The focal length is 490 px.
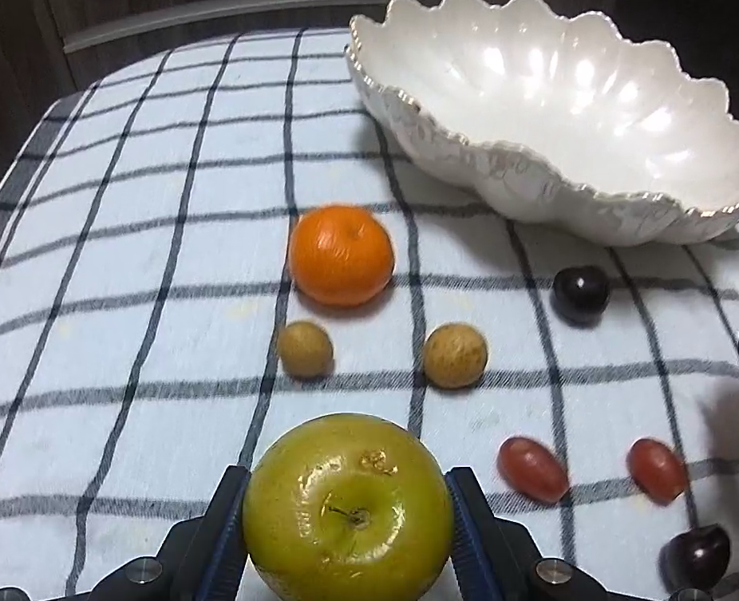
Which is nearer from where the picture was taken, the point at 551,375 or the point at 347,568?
the point at 347,568

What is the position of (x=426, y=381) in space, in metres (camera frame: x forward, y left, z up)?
(0.199, -0.024, -0.033)

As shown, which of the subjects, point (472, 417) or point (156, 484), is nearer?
point (156, 484)

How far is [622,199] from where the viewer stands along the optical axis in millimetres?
182

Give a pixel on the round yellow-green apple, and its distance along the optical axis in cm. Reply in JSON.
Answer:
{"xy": [348, 515], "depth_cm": 8.7}

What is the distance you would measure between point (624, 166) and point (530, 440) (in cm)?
22.7

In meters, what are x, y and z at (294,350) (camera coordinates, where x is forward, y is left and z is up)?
(0.189, 0.029, -0.019)

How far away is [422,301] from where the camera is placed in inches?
8.93

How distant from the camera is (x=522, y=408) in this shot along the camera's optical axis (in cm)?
19.2

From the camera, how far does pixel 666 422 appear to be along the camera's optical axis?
187mm

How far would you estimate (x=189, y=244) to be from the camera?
9.65 inches

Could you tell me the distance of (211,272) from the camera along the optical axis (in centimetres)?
23.3

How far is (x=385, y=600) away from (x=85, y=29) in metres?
0.922

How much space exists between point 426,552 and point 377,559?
10 millimetres

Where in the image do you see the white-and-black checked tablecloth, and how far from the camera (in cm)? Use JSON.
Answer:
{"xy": [131, 306], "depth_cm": 21.8}

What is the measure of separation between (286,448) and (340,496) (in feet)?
0.054

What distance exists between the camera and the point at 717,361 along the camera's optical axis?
0.207 metres

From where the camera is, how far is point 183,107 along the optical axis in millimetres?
336

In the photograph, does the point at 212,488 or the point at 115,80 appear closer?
the point at 212,488
